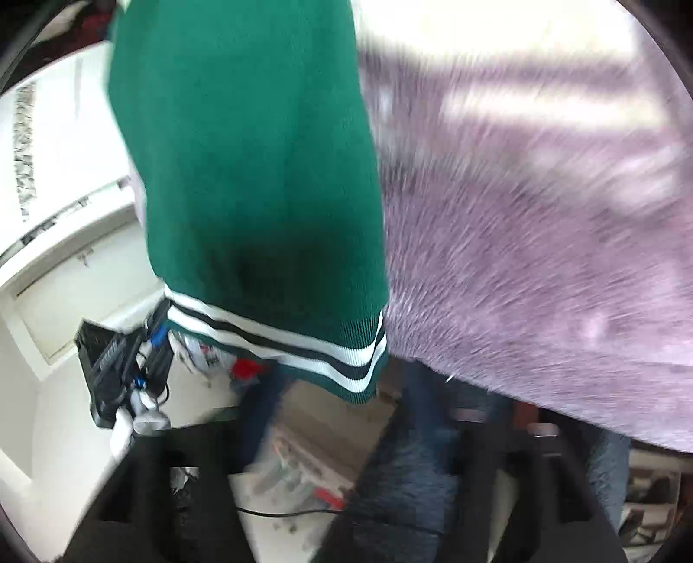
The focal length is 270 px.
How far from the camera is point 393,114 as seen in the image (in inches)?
4.62

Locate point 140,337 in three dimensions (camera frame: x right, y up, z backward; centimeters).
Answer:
(-22.8, -5.0, -23.2)

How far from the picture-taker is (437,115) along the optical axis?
10.4 centimetres

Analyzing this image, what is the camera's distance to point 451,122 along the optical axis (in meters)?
0.102

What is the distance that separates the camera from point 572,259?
9.3 centimetres

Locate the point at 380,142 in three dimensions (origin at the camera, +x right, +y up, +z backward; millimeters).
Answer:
(20, 84, -132)

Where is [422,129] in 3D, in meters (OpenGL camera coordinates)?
(0.039, 0.083, -0.113)

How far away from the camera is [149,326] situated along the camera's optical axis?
24.3 cm

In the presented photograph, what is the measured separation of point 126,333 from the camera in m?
0.225

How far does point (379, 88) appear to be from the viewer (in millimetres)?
113

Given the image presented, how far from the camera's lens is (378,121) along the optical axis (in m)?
0.125

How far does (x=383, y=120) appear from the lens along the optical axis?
12.3cm
